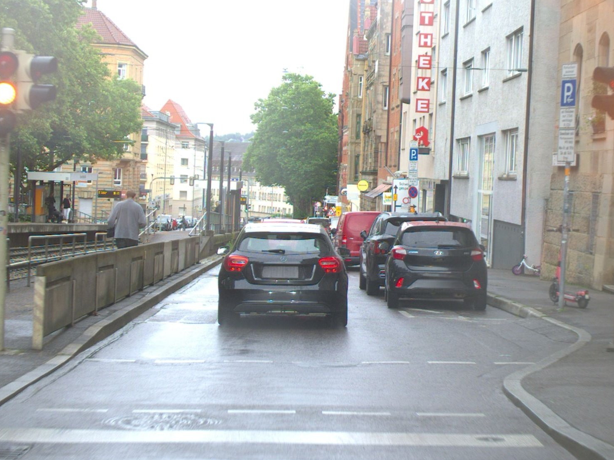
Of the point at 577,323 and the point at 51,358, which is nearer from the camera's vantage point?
the point at 51,358

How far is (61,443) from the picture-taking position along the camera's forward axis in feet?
28.0

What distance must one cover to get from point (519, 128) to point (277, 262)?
2414cm

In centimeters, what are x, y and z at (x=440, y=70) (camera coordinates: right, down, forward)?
(587, -697, 6286)

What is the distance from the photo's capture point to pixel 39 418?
942 centimetres

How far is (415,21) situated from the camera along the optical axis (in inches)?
2812

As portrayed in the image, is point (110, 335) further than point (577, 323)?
No

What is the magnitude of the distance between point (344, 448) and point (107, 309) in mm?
10231

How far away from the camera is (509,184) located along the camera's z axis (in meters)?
42.2

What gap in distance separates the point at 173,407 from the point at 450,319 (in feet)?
35.1

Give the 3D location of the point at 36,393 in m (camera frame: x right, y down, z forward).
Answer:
(-2.04, 1.23, 10.80)

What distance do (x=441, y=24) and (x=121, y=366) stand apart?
150 ft

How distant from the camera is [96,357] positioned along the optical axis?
13619 millimetres

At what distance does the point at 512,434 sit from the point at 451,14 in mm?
49338

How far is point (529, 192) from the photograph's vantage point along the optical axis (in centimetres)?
3857

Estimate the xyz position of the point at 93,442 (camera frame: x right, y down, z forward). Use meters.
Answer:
(-1.29, 1.27, 8.62)

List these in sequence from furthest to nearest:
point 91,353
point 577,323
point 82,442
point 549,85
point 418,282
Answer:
1. point 549,85
2. point 418,282
3. point 577,323
4. point 91,353
5. point 82,442

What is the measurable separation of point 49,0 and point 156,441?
5402cm

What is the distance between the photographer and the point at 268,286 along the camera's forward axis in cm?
1856

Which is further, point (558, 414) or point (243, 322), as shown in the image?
point (243, 322)

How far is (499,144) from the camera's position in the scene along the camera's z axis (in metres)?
46.0

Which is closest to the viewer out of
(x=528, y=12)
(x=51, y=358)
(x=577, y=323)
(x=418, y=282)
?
(x=51, y=358)

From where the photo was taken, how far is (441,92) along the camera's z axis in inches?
2410
